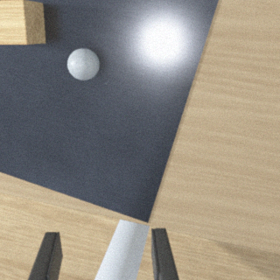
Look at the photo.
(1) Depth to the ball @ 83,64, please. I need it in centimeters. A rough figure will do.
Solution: 38 cm.
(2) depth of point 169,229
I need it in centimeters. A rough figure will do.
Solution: 48 cm.
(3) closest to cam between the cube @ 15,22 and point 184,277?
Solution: The cube @ 15,22.
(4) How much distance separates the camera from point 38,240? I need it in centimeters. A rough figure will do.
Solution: 140 cm.
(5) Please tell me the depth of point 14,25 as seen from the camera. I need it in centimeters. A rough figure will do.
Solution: 37 cm.
